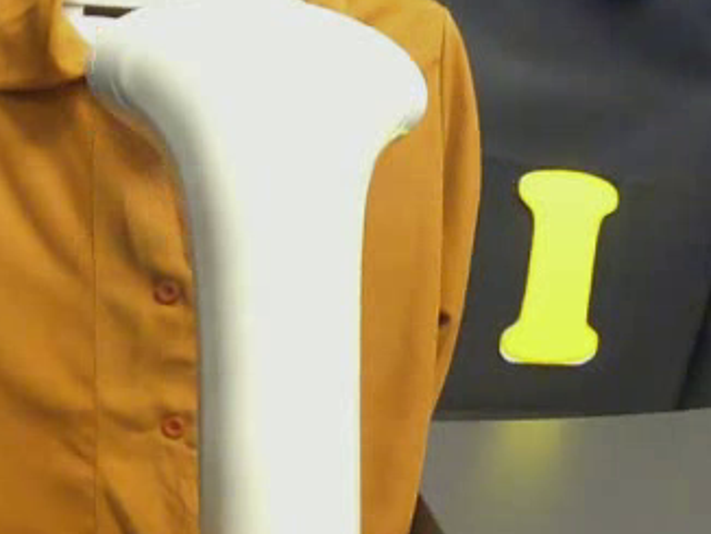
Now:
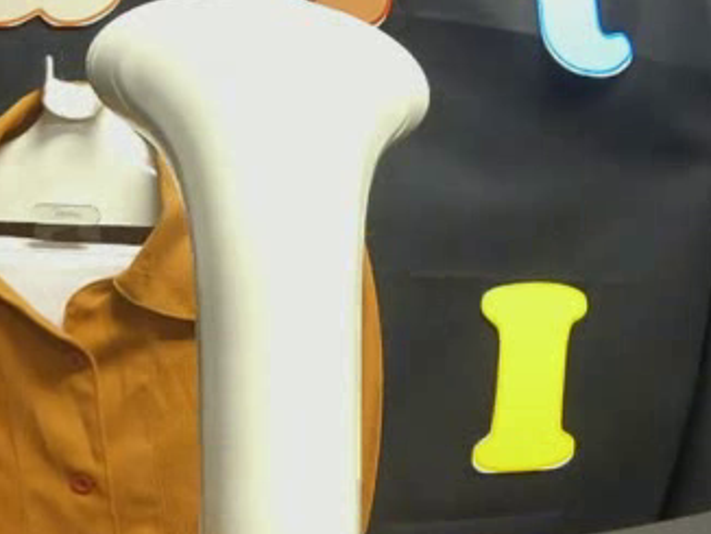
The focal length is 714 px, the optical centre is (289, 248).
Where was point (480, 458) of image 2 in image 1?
[508, 346]
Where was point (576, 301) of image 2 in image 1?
[607, 196]
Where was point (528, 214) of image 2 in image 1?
[567, 105]
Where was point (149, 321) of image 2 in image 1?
hidden
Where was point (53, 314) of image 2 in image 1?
hidden
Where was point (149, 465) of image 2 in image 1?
hidden
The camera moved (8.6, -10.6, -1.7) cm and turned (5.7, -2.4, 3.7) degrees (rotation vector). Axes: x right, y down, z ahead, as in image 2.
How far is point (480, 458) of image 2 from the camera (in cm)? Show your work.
In image 1: (508, 346)
Lens distortion: too large to triangulate
Estimated depth ≈ 94.0 cm
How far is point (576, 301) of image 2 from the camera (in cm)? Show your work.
In image 1: (607, 196)
Lens distortion: too large to triangulate
Estimated depth ≈ 96.3 cm
